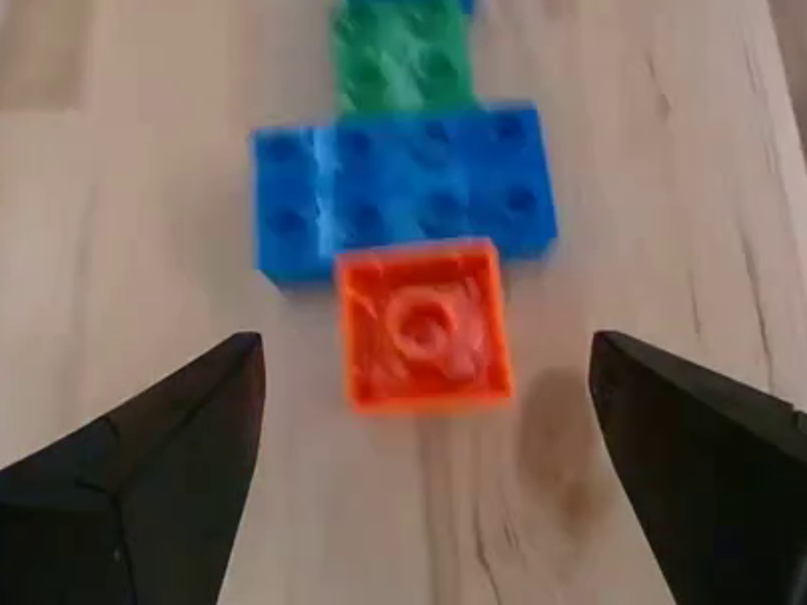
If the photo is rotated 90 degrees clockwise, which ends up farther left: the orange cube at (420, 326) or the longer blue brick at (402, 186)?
the orange cube

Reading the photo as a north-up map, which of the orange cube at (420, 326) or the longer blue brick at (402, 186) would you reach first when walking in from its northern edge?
the longer blue brick

